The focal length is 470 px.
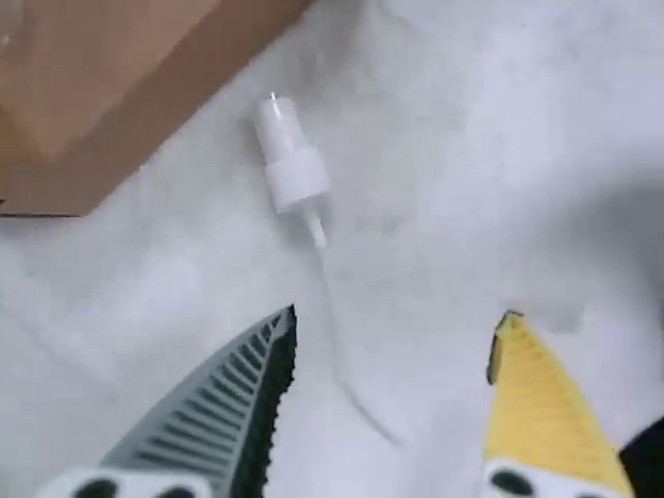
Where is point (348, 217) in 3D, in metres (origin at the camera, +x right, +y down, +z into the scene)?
(0.010, -0.010, 0.179)

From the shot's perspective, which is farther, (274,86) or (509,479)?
(274,86)

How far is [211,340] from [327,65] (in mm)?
113

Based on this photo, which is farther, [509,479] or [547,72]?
[547,72]

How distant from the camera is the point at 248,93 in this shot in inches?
6.83

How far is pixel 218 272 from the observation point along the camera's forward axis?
0.593 feet

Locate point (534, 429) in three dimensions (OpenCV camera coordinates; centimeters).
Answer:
(4.0, 3.5, 8.9)

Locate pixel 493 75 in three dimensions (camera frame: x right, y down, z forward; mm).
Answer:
(63, -62, 173)

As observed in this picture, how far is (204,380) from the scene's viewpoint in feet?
0.324

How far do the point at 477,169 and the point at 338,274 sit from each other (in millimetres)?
66

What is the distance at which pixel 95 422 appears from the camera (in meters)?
0.189

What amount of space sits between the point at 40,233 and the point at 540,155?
192 mm

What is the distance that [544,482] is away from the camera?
75 millimetres

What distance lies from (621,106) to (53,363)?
0.239 m

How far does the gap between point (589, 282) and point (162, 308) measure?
6.50 inches

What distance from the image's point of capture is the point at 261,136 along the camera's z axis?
17.5 centimetres

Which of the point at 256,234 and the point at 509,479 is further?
the point at 256,234

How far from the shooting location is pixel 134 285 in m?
0.183

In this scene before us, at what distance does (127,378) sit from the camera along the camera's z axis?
187 mm

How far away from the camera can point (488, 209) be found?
7.06 inches

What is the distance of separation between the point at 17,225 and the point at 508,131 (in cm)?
19.2
